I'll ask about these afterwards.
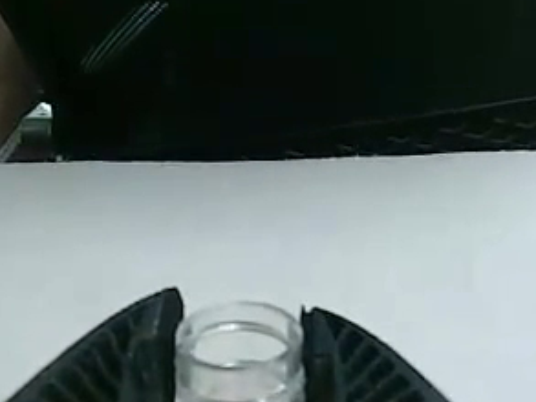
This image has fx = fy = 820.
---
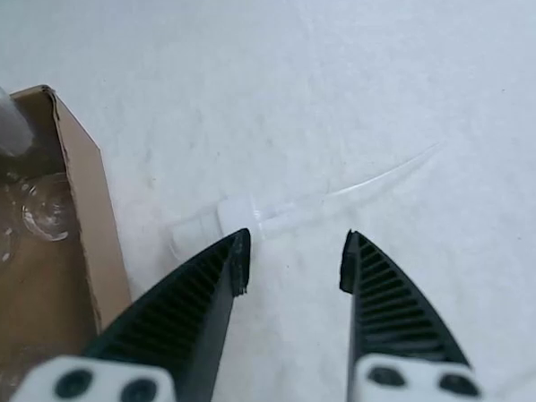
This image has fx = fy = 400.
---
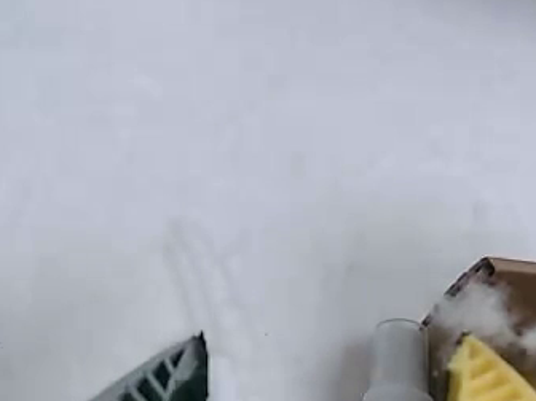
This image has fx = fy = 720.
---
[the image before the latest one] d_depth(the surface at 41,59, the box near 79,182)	10.0 cm.
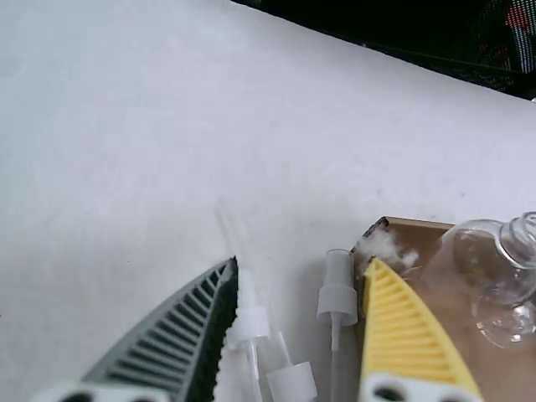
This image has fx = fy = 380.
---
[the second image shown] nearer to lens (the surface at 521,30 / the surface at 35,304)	The surface at 35,304.
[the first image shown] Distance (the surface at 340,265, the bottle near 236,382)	19.8 cm.
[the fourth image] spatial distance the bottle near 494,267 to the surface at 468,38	46.4 cm.
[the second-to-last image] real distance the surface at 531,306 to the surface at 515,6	21.7 cm.
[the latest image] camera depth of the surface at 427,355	9.2 cm.
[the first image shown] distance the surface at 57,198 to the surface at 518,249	21.1 cm.
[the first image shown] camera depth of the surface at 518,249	32.0 cm.
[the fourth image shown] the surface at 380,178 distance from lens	28.6 cm.
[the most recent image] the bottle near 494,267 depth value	16.0 cm.
